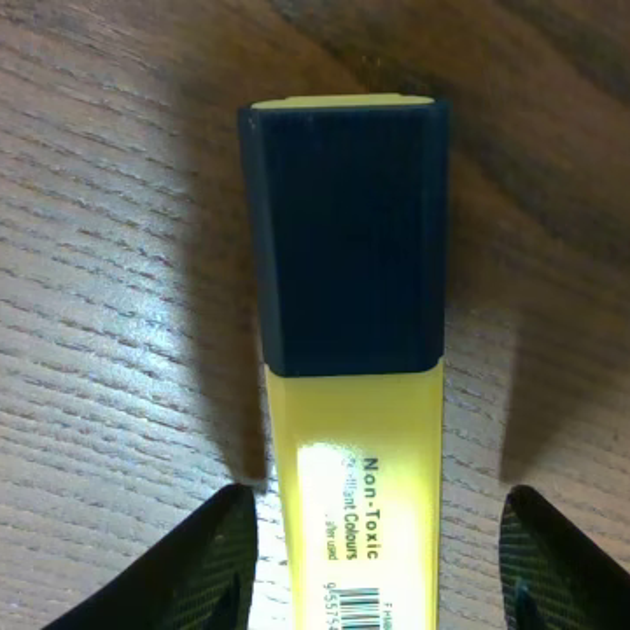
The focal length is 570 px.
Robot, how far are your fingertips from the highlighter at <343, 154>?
approximately 2.4 inches
